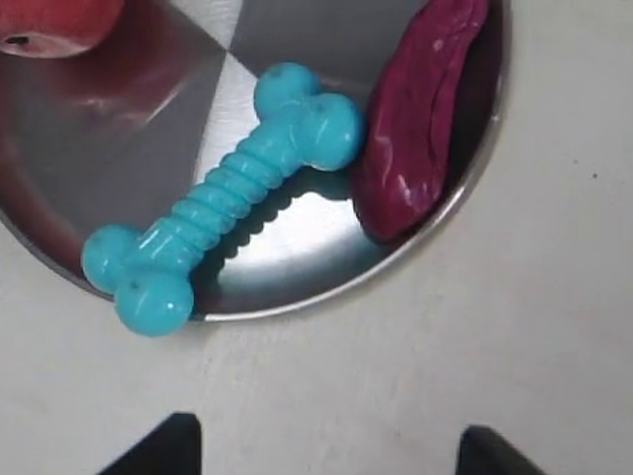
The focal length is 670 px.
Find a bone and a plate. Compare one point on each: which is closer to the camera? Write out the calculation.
Bone: at (223, 198), depth ≈ 28.3 cm
Plate: at (32, 179), depth ≈ 31.8 cm
Comparison: 28.3 < 31.8
Answer: bone
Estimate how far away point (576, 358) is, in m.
0.298
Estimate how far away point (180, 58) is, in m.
0.324
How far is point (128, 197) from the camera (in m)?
0.316
